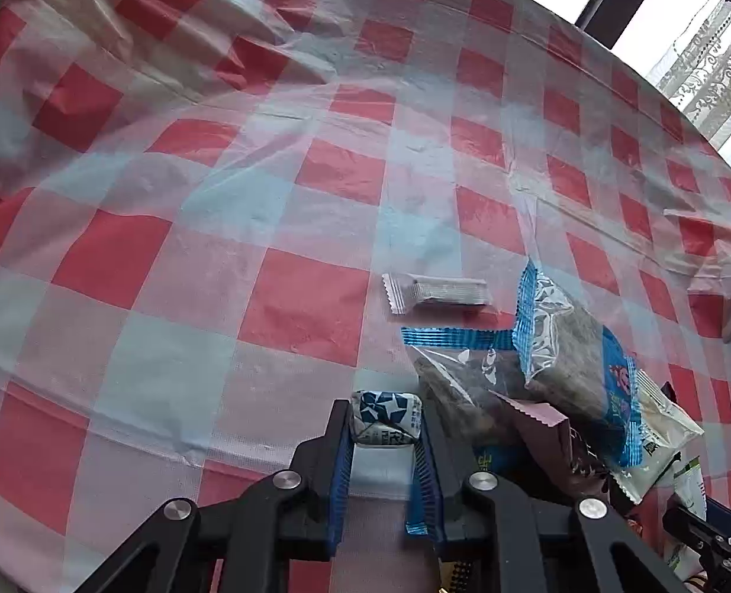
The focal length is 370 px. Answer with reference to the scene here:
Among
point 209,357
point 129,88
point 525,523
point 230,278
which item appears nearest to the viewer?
point 525,523

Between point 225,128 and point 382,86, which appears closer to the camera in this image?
point 225,128

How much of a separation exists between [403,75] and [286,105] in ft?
0.448

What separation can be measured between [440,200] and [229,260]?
0.152 m

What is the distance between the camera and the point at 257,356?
0.510 feet

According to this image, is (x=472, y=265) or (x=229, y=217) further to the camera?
(x=472, y=265)

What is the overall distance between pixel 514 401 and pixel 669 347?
25.9cm

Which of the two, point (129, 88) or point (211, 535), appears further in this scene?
point (129, 88)

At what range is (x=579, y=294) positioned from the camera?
244 millimetres

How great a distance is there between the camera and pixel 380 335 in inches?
7.00

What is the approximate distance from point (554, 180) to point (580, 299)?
149mm

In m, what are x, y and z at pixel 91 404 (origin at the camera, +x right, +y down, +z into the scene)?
(-0.119, 0.044, 0.120)

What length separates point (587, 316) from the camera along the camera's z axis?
6.66 inches

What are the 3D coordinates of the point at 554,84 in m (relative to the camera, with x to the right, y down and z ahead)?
(0.229, -0.267, 0.353)

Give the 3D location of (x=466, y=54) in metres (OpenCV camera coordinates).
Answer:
(0.111, -0.278, 0.338)

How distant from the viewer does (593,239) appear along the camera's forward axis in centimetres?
29.7

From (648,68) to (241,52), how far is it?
0.714 meters

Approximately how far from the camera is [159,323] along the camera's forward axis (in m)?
0.150

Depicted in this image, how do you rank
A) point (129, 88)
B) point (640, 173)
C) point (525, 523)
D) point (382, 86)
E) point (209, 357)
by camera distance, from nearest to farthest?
point (525, 523)
point (209, 357)
point (129, 88)
point (382, 86)
point (640, 173)

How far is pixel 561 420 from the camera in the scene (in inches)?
4.31

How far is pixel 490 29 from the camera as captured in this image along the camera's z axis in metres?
0.337

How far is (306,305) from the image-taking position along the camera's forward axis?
6.93 inches

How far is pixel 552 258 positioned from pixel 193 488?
274 millimetres
